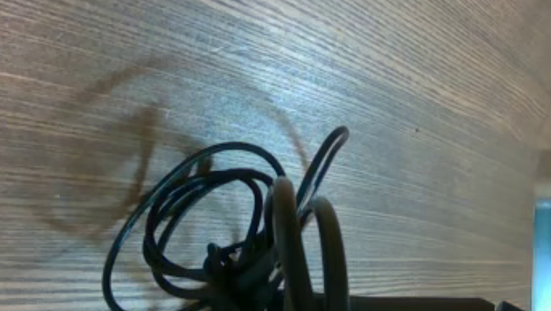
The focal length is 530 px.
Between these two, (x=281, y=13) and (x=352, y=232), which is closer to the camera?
(x=281, y=13)

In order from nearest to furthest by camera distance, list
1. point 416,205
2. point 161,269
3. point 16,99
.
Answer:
point 16,99 → point 161,269 → point 416,205

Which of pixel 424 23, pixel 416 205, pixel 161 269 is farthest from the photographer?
pixel 416 205

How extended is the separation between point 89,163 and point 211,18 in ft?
0.26

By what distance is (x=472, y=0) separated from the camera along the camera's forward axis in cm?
33.4

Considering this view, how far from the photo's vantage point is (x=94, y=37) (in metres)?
0.20

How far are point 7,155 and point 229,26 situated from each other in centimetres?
10.3

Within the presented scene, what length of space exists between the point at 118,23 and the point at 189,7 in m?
0.03

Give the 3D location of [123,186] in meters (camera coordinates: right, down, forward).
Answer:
(-0.065, 0.014, 0.232)

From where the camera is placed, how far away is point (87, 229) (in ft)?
0.75

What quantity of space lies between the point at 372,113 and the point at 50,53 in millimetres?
181

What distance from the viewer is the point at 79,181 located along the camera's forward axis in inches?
8.64

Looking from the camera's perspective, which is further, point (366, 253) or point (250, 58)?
point (366, 253)

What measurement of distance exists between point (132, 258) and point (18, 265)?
49 mm

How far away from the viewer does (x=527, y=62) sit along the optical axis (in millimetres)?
404

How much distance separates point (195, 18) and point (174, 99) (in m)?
0.04

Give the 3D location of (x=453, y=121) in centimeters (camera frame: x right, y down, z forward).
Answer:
(12.8, -2.4, 37.1)

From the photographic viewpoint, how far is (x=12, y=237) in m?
0.21

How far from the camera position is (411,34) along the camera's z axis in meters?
0.31

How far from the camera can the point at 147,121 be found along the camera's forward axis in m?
0.23

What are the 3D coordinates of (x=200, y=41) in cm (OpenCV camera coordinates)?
(-3.1, -4.8, 23.1)

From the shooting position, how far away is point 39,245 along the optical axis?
218mm

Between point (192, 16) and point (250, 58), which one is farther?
point (250, 58)
